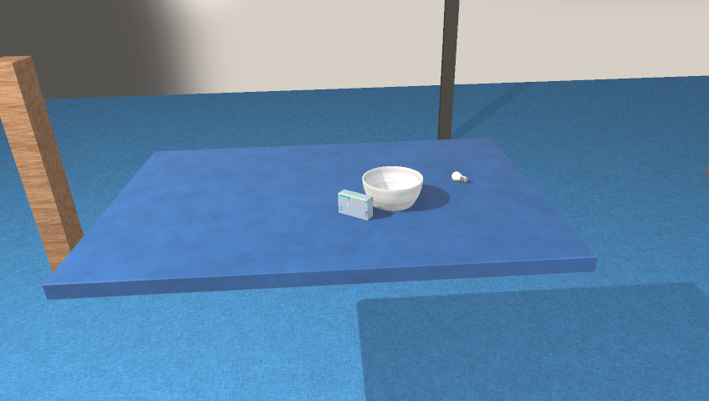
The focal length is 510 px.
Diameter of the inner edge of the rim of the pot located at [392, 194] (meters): 0.112 meters
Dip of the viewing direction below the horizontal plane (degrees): 26°
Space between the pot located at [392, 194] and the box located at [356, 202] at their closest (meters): 0.016 meters
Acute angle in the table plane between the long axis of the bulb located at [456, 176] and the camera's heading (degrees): 42°
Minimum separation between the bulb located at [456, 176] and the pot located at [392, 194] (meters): 0.106 meters
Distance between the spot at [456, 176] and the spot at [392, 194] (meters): 0.204 meters
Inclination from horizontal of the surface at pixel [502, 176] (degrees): 0°
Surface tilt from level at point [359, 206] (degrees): 90°
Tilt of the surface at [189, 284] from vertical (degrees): 0°
